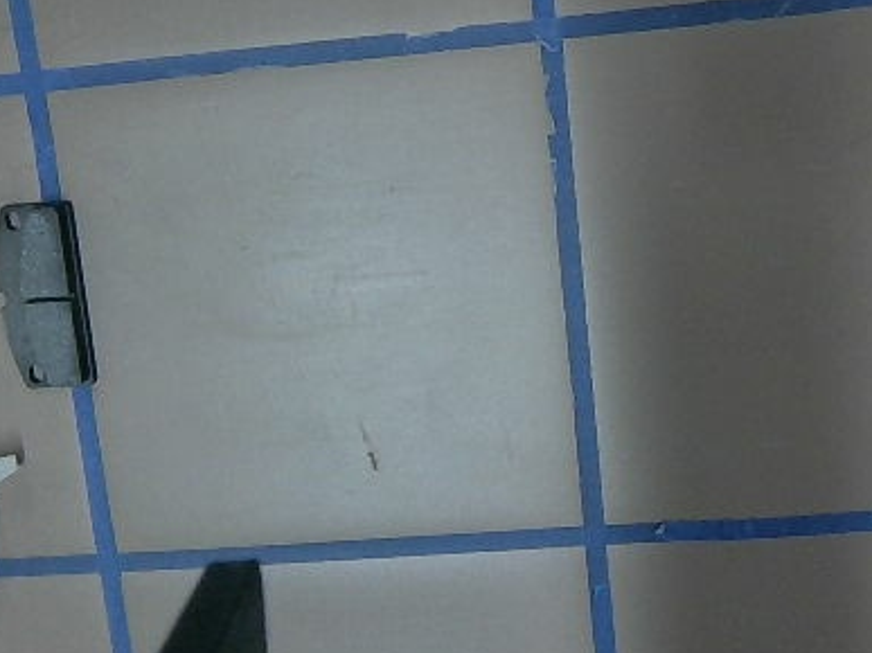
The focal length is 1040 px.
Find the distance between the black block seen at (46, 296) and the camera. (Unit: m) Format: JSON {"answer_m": 0.490}
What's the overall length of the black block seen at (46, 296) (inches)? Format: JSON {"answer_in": 3.5}
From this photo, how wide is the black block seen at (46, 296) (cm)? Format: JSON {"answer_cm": 3.9}
